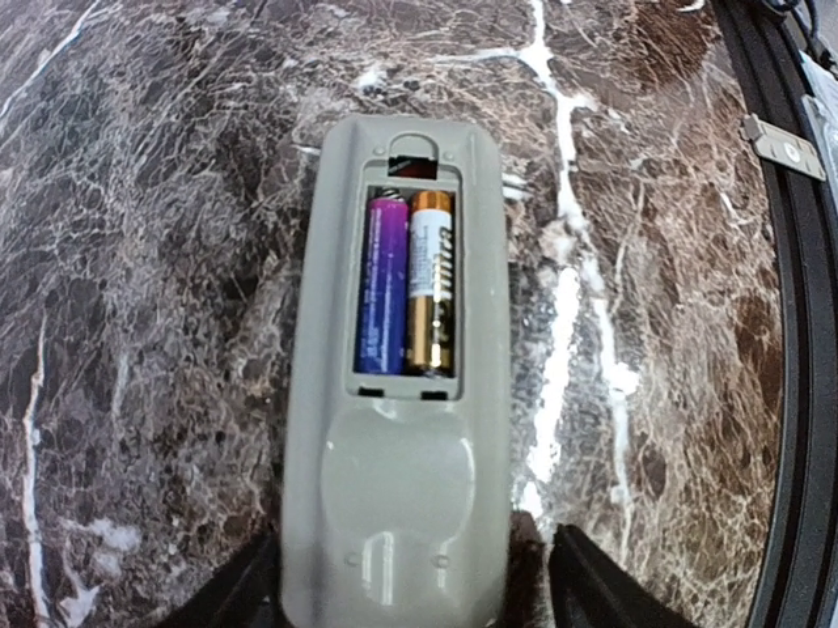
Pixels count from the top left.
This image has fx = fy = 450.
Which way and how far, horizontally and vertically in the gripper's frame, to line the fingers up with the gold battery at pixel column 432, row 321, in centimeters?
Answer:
It's 0.3 cm to the right and 4.7 cm up.
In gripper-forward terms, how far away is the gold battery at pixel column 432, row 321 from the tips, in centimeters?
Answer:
That'd be 2.4 cm.
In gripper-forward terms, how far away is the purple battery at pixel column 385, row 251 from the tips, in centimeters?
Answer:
That'd be 3.4 cm.
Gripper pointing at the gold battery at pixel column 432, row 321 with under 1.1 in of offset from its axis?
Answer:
no
